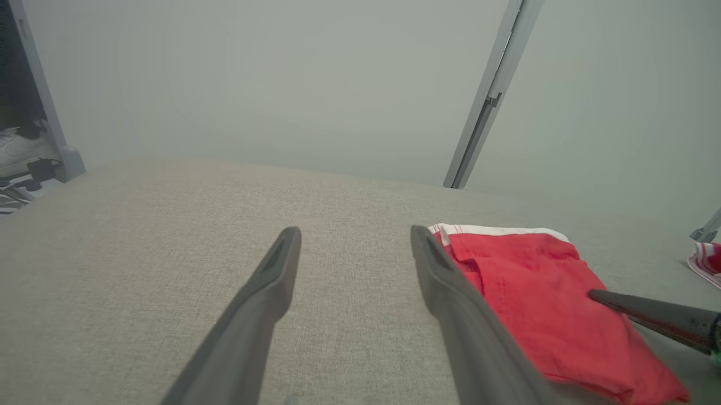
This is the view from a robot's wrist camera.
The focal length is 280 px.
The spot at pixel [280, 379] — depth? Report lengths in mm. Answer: 166mm
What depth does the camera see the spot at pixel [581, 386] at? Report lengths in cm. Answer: 18.6cm
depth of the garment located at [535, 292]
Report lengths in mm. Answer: 203mm
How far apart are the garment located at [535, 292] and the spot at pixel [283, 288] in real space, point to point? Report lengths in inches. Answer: 7.9in
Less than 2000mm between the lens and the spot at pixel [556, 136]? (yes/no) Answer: yes
